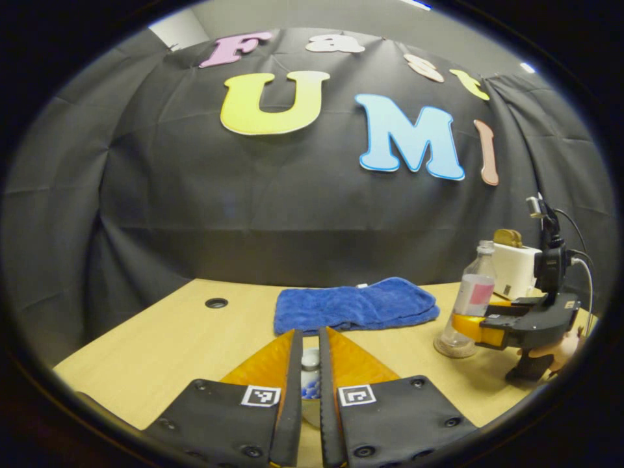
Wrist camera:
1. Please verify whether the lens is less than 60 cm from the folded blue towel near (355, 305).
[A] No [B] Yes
B
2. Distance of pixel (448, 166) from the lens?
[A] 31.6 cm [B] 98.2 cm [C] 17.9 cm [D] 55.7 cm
D
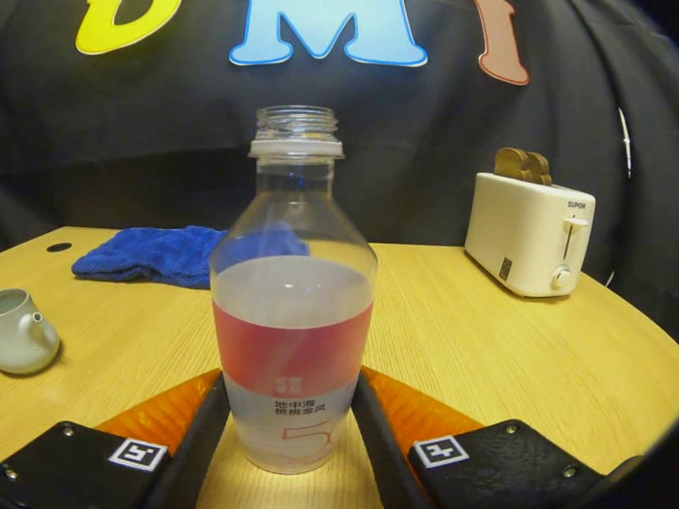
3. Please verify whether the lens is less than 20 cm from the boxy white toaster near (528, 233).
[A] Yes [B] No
B
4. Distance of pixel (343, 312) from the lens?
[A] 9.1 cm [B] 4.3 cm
A
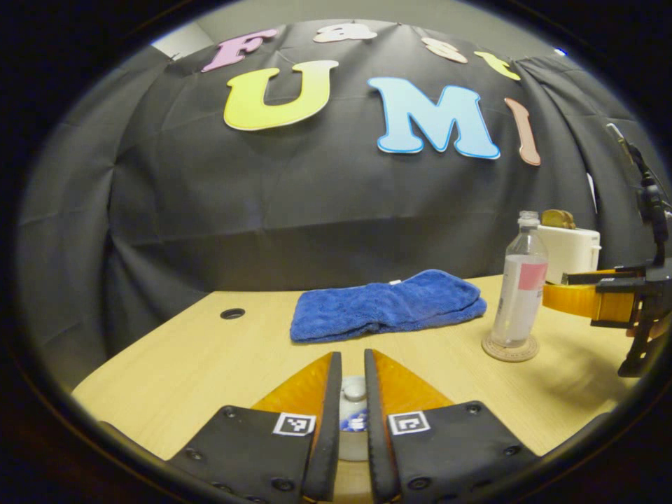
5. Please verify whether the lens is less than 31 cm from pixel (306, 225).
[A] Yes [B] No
B
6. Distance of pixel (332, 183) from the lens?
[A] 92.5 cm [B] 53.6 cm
B
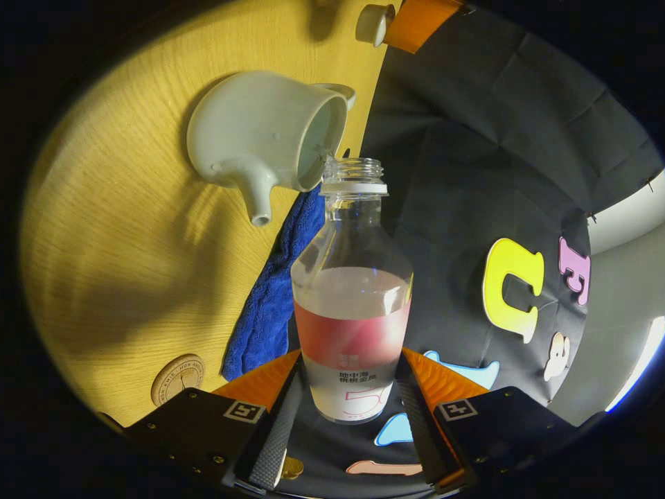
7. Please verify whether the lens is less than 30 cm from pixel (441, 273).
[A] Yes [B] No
B
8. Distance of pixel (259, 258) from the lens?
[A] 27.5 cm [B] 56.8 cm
A
